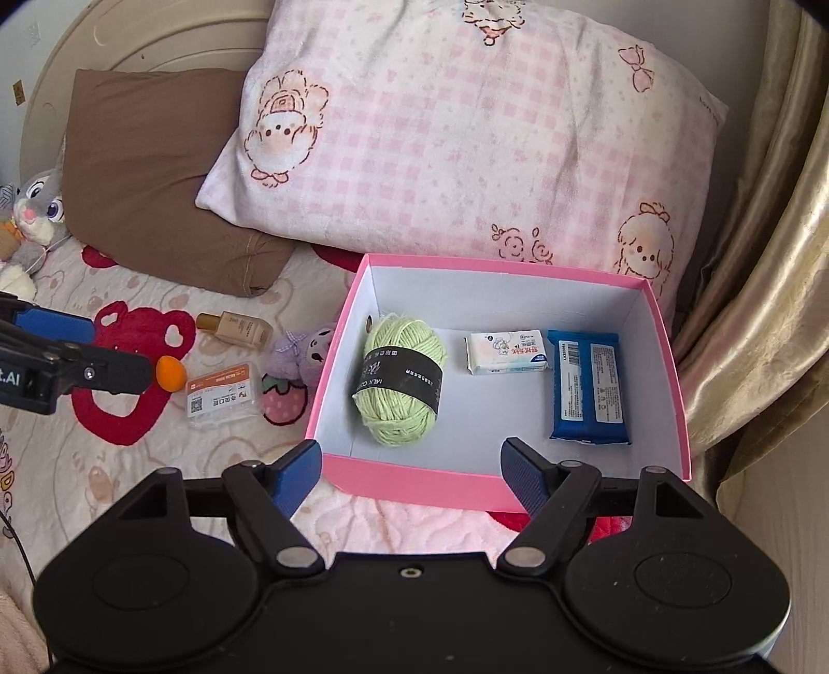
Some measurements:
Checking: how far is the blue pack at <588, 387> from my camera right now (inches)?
Approximately 14.1 in.
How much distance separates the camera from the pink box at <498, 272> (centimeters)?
Depth: 35.3 cm.
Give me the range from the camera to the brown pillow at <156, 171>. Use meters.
Approximately 0.449 m.
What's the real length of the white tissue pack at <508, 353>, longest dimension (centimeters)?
Approximately 8.3 cm.
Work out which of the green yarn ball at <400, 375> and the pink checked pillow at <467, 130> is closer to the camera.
The closer one is the green yarn ball.
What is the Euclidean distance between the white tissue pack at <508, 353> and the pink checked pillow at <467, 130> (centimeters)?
Close to 25.6 cm.
